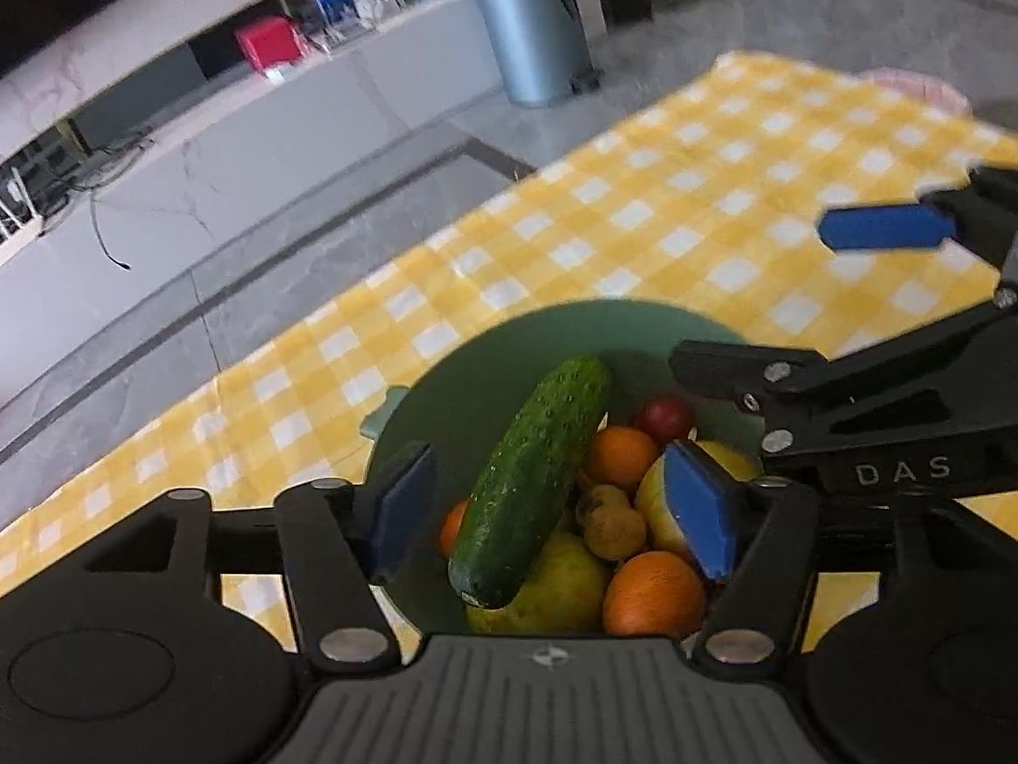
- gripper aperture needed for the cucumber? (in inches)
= 1.4
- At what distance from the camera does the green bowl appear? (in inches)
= 13.4
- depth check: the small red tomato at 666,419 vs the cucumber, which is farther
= small red tomato
